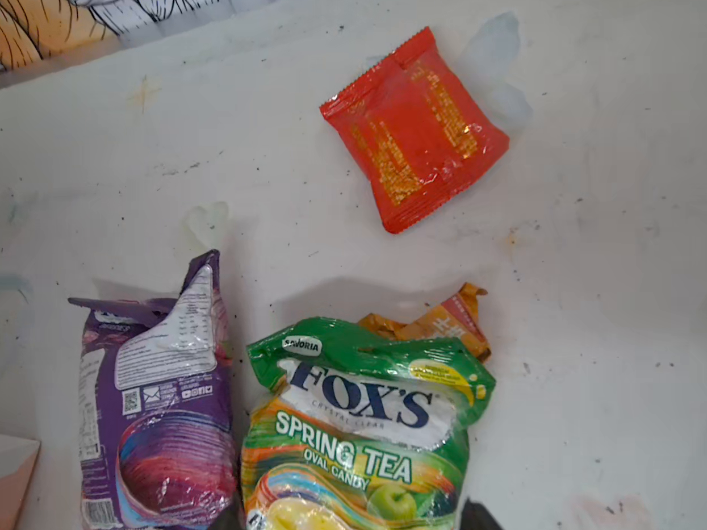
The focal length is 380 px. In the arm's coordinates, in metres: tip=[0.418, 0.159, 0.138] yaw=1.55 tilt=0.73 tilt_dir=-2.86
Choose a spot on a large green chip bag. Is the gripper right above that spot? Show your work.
Large green chip bag: pixel (356, 442)
Going straight down, the gripper lands at: (396, 467)
Error right in the image ≈ -0.018 m
Error up in the image ≈ 0.011 m
Image right, in the arm's axes = (cos(yaw), sin(yaw)) = (cos(1.55), sin(1.55)) = (0.021, 1.000)
Image up, in the arm's axes = (-sin(yaw), cos(yaw)) = (-1.000, 0.021)
Move = error right × image right + error up × image up = -0.018 × (0.021, 1.000) + 0.011 × (-1.000, 0.021) = (-0.011, -0.018) m
Target = tip + move = (0.418, 0.159) + (-0.011, -0.018) = (0.407, 0.141) m
Length of the move = √((-0.011)² + (-0.018)²) = 0.021 m
Lined up (within 0.02 m)? 0.021 ≥ 0.02, so no
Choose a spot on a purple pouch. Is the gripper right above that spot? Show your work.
Purple pouch: pixel (155, 442)
Going straight down, the gripper lands at: (396, 467)
Error right in the image ≈ -0.127 m
Error up in the image ≈ 0.008 m
Image right, in the arm's axes = (cos(yaw), sin(yaw)) = (cos(1.55), sin(1.55)) = (0.021, 1.000)
Image up, in the arm's axes = (-sin(yaw), cos(yaw)) = (-1.000, 0.021)
Move = error right × image right + error up × image up = -0.127 × (0.021, 1.000) + 0.008 × (-1.000, 0.021) = (-0.011, -0.127) m
Target = tip + move = (0.418, 0.159) + (-0.011, -0.127) = (0.407, 0.032) m
Length of the move = √((-0.011)² + (-0.127)²) = 0.127 m
Lined up (within 0.02 m)? 0.127 ≥ 0.02, so no
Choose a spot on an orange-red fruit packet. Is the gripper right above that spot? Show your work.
Orange-red fruit packet: pixel (425, 144)
Going straight down, the gripper lands at: (396, 467)
Error right in the image ≈ 0.020 m
Error up in the image ≈ 0.168 m
Image right, in the arm's axes = (cos(yaw), sin(yaw)) = (cos(1.55), sin(1.55)) = (0.021, 1.000)
Image up, in the arm's axes = (-sin(yaw), cos(yaw)) = (-1.000, 0.021)
Move = error right × image right + error up × image up = 0.020 × (0.021, 1.000) + 0.168 × (-1.000, 0.021) = (-0.168, 0.024) m
Target = tip + move = (0.418, 0.159) + (-0.168, 0.024) = (0.250, 0.183) m
Length of the move = √((-0.168)² + 0.024²) = 0.170 m
Lined up (within 0.02 m)? 0.170 ≥ 0.02, so no
